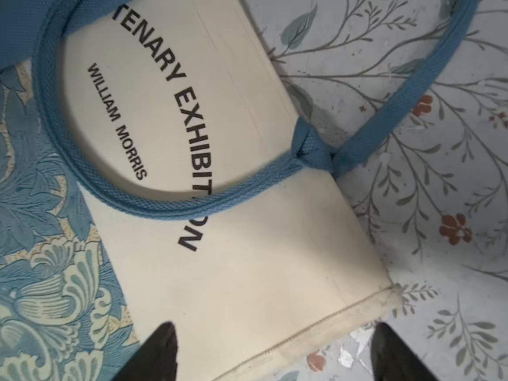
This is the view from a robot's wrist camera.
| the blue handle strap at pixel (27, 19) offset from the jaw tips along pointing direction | 14.4 cm |
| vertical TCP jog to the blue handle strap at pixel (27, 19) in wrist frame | Up: 8.4 cm |
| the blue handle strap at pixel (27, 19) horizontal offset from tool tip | Left: 16.1 cm |
